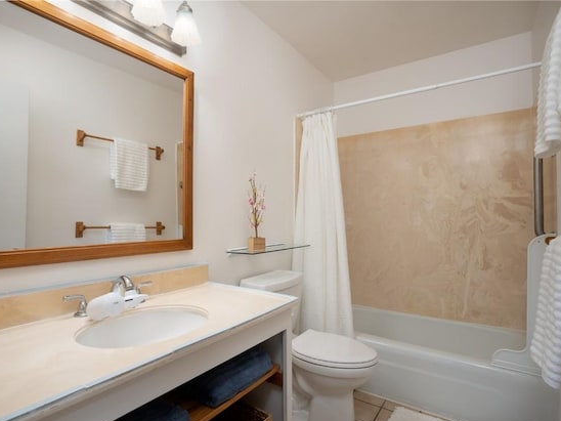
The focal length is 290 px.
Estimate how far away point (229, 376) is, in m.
1.056
